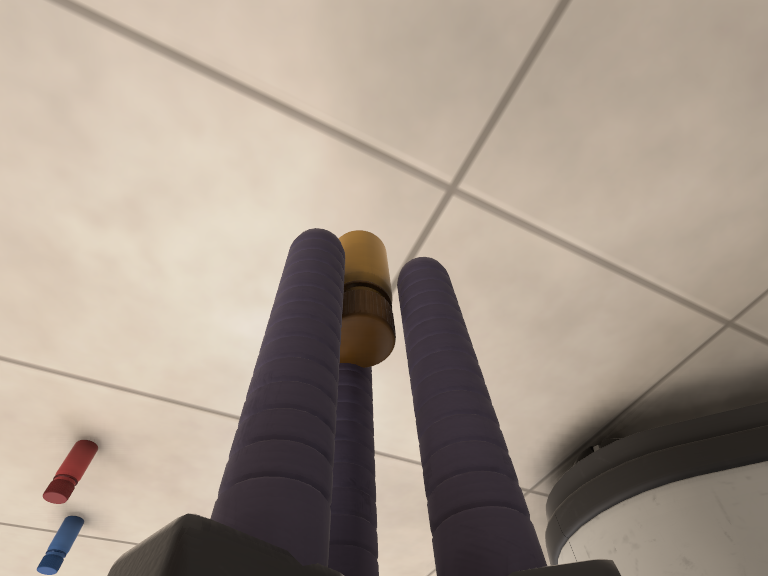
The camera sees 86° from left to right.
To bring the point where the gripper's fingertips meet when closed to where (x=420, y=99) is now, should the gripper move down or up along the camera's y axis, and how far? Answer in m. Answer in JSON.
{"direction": "up", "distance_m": 0.116}

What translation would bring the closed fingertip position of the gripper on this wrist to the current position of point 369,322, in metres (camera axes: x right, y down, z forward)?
(0.003, 0.012, -0.025)

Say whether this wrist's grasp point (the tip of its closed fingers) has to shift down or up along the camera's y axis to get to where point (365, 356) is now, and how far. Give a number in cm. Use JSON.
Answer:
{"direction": "down", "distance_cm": 2.3}

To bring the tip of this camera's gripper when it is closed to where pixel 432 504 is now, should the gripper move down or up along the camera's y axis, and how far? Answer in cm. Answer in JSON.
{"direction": "down", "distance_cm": 3.9}

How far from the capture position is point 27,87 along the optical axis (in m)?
0.243

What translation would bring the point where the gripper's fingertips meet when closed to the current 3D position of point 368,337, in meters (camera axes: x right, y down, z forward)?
(0.003, 0.017, -0.022)

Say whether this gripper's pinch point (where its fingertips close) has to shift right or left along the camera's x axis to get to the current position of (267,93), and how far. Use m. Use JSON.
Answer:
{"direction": "left", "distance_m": 0.064}

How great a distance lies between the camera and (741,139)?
28.2 centimetres

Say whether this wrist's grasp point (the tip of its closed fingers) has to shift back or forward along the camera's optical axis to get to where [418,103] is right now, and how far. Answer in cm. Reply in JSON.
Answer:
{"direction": "forward", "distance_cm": 11.8}

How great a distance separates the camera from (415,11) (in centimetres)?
23.2

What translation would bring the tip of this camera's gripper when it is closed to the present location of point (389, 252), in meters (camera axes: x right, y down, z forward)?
(0.012, -0.025, 0.177)

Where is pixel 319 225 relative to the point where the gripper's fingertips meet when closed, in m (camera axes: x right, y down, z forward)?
(-0.040, -0.043, 0.161)

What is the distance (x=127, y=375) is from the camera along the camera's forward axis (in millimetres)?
376

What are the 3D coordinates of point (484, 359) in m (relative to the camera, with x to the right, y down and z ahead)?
(0.095, 0.067, 0.388)

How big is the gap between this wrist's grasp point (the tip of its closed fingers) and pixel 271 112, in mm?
171

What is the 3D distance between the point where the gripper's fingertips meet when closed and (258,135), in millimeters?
173

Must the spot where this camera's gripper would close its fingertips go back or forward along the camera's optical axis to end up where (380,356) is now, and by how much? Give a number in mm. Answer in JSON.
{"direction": "back", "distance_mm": 18}

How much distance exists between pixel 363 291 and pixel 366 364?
2.2 cm

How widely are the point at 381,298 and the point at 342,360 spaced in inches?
0.86

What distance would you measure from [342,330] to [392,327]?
0.014m
